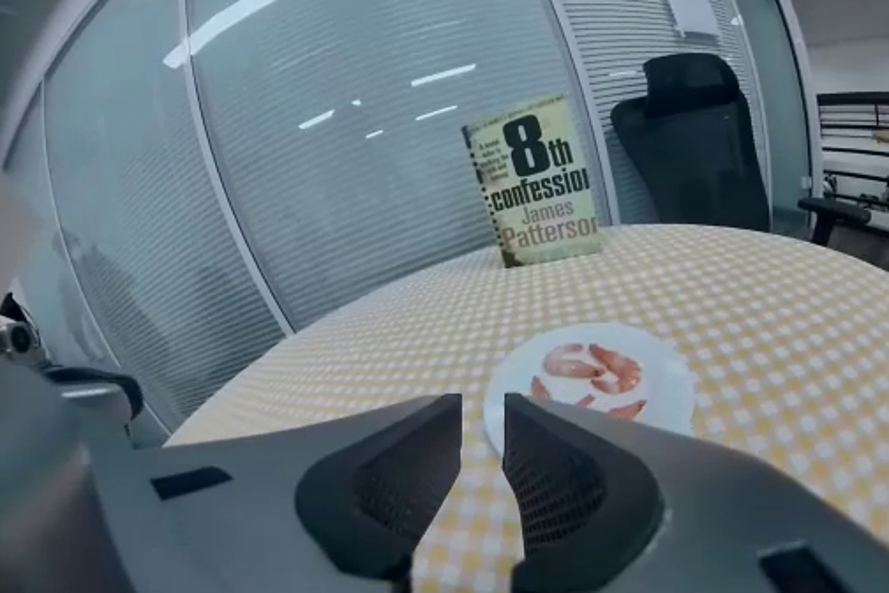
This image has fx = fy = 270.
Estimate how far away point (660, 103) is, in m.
0.612
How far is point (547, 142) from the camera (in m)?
0.367
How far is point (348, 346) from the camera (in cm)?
38.8
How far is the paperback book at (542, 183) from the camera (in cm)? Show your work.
Physical span ≈ 17.2 cm
Edges: (483, 200), (588, 170)
Span in the image = √((588 − 483)² + (200 − 170)²) = 109 px
Distance = focal length × physical span / span in the image = 270 × 17.2 / 109 = 42.6 cm
